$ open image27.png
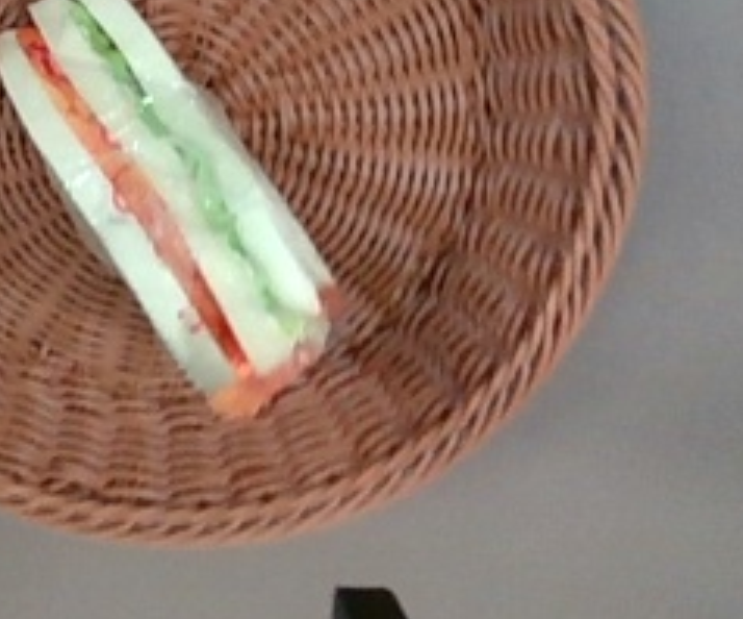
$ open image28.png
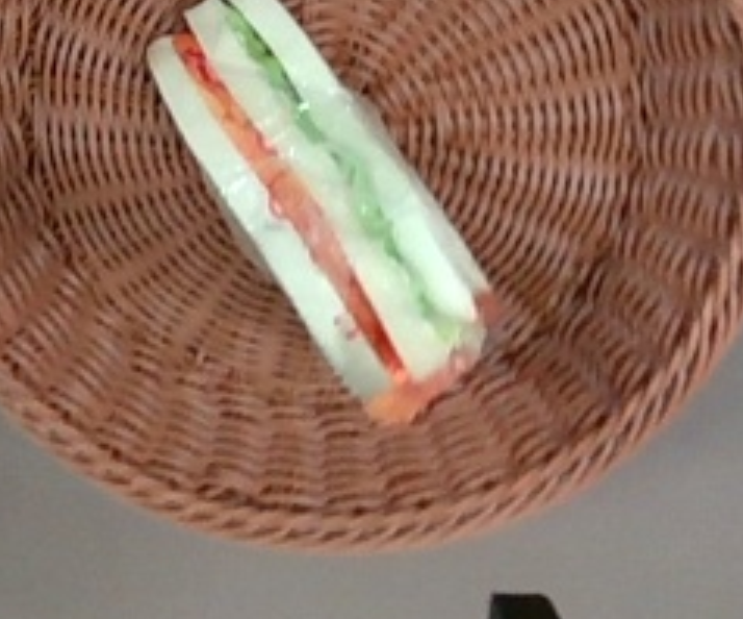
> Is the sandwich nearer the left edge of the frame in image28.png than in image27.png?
No
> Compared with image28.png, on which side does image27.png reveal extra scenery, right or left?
Right
